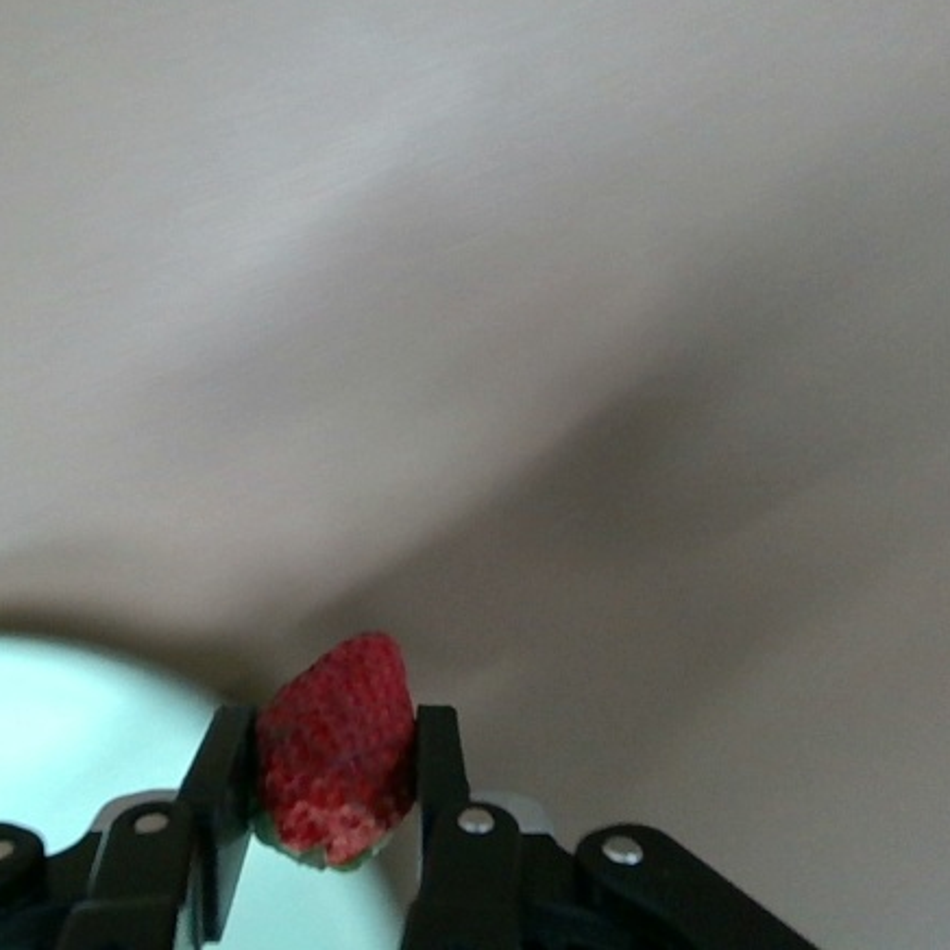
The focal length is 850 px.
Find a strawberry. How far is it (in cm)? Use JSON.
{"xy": [338, 731], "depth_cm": 14.3}
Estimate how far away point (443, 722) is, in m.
0.15
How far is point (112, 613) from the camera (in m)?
0.21
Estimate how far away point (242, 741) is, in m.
0.15
